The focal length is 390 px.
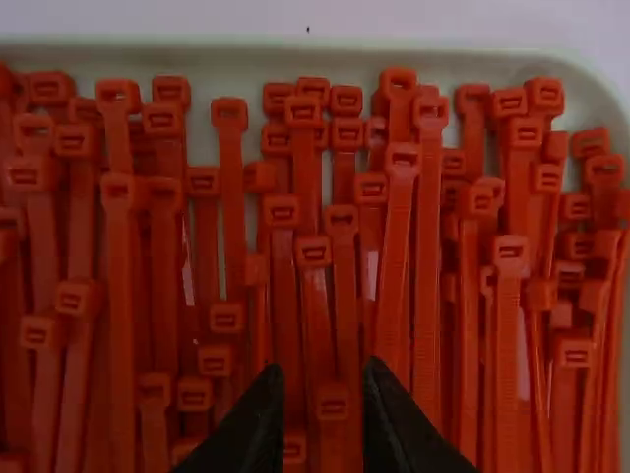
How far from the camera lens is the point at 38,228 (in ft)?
0.31

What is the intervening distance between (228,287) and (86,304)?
3.4 centimetres

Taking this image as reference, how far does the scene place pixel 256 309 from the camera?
102 mm

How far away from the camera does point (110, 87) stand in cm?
9.4

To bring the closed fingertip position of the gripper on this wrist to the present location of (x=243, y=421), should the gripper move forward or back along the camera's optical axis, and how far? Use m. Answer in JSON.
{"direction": "back", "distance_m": 0.024}

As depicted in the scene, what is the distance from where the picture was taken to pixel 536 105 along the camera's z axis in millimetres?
108

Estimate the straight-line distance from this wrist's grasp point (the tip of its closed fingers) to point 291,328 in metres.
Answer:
0.02

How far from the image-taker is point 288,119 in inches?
3.96

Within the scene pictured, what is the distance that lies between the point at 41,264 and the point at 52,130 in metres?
0.03

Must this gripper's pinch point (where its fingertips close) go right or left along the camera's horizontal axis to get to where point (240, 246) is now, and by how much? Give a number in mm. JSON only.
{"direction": "left", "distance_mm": 23}

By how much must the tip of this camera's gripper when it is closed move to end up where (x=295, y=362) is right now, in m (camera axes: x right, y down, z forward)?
(-0.008, -0.001, 0.010)

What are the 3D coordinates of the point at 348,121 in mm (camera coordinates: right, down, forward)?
(7, -32, 105)

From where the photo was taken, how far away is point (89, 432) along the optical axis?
96 millimetres

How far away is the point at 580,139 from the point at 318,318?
0.10 m

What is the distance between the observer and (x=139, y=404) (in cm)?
9.6

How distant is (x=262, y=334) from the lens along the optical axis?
10.3 cm

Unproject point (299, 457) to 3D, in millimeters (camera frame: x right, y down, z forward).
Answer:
(-6, 58, 101)

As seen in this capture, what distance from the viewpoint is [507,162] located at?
10.9 cm

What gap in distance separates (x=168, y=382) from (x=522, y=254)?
0.321 ft

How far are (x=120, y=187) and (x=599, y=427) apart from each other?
5.78 inches

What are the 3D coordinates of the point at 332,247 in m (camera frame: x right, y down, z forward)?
(0.002, 0.002, 0.104)

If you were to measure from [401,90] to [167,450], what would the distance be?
0.11 metres
